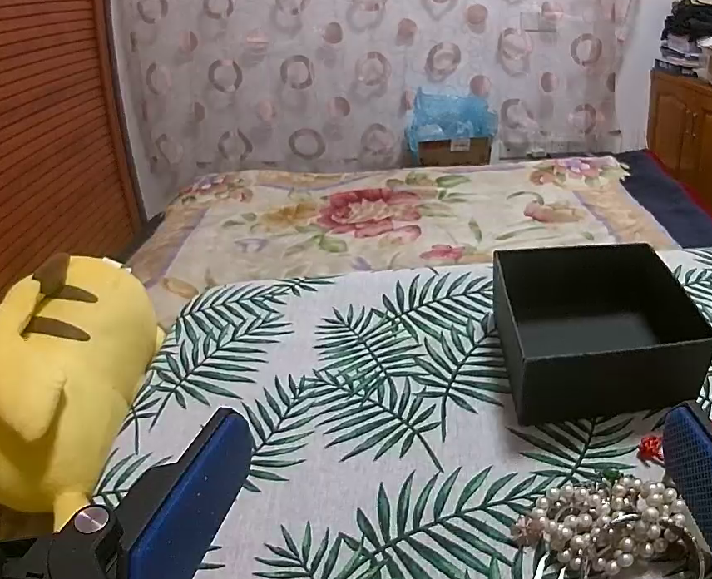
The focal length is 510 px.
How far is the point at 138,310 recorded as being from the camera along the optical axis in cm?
70.2

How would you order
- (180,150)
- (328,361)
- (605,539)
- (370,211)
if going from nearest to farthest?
(605,539), (328,361), (370,211), (180,150)

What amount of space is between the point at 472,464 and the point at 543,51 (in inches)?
83.81

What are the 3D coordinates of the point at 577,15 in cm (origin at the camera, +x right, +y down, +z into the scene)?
(90.9, -118.9, 182.1)

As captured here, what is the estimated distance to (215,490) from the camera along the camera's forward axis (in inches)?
3.83

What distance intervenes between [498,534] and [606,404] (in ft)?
0.360

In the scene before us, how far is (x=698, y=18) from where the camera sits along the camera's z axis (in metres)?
1.584

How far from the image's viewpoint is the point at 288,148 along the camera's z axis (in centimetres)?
220.2

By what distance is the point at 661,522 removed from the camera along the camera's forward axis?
20.2 cm

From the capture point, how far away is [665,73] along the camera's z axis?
1.834 metres

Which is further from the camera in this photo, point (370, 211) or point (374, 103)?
point (374, 103)

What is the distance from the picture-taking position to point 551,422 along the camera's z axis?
29.5 cm

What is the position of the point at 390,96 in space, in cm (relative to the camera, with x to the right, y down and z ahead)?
(12.9, -82.5, 209.3)

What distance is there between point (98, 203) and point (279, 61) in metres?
1.183

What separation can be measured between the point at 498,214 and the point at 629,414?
99.7cm

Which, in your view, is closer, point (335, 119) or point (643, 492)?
point (643, 492)

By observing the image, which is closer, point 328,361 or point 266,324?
point 328,361

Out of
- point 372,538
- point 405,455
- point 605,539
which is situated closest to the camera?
point 605,539

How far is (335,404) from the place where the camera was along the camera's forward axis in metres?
0.342

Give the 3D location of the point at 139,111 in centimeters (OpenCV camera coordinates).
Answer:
(-103.1, -78.5, 211.6)

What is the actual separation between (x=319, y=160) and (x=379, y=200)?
95.8 cm

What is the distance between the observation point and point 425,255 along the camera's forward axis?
1.066 meters

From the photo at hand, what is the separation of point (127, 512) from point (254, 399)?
0.925ft
